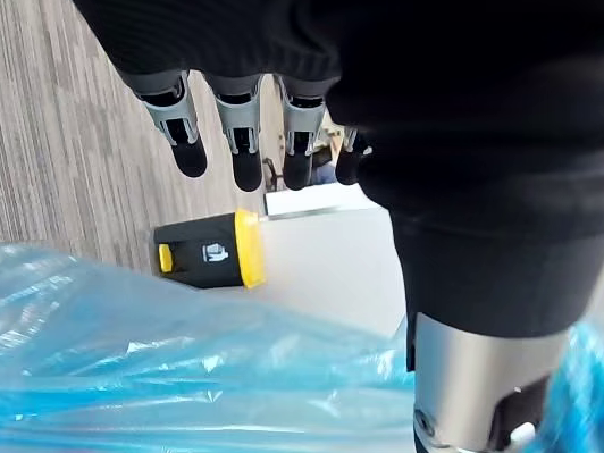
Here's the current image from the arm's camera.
Operator: Please verify whether the lens is less than 3 centimetres from the spot at pixel [248, 19]. Answer yes or no.
Robot: no
Operator: distance camera the spot at pixel [72, 115]
I need it in cm. No need to be exact.
Robot: approximately 99 centimetres
Operator: Can you see whether the spot at pixel [435, 358] or the spot at pixel [487, 179] is farther from the camera?
Robot: the spot at pixel [435, 358]
Operator: Give the depth of the spot at pixel [502, 452] relative to the camera. I need it in cm. No need to be exact.
Robot: approximately 8 centimetres
Operator: What's the distance from my viewpoint to the spot at pixel [290, 61]? I need it in cm. No need to be exact.
Robot: approximately 8 centimetres
Operator: how far away is the spot at pixel [323, 45] from the camera in this shot
I need it in cm. No need to be exact.
Robot: approximately 6 centimetres
